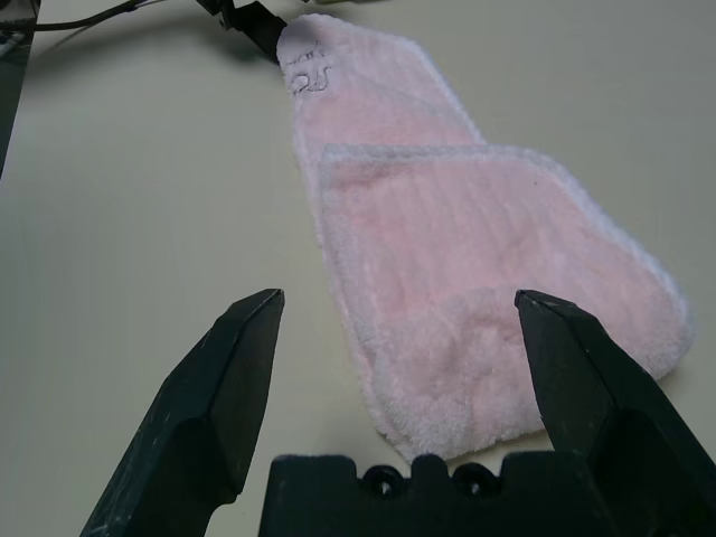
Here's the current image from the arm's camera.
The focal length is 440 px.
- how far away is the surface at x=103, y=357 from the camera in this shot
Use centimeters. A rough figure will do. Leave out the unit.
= 19
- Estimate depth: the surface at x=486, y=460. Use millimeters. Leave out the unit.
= 168
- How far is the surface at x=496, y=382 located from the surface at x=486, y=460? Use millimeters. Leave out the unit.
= 30
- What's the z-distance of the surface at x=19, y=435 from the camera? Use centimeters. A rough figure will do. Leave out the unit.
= 17
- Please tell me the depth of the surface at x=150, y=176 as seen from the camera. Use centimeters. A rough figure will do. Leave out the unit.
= 27
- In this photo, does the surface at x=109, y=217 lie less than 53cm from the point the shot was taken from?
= Yes
